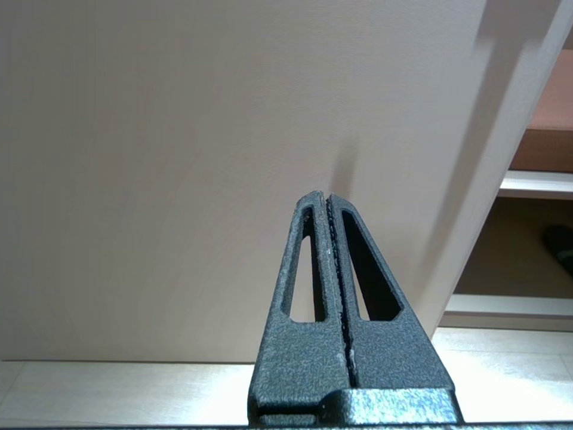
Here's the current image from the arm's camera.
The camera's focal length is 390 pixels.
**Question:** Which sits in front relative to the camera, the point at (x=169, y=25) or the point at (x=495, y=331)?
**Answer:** point at (x=169, y=25)

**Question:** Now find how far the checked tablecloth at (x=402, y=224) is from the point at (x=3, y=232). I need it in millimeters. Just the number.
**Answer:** Not in frame.

